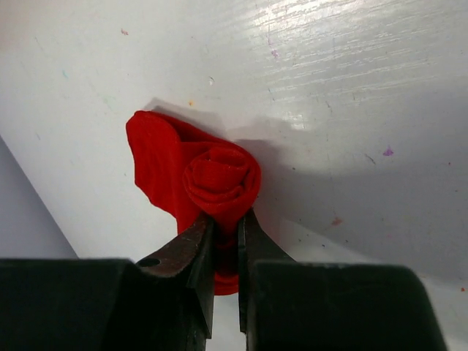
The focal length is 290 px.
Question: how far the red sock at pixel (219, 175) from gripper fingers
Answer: 2.9 cm

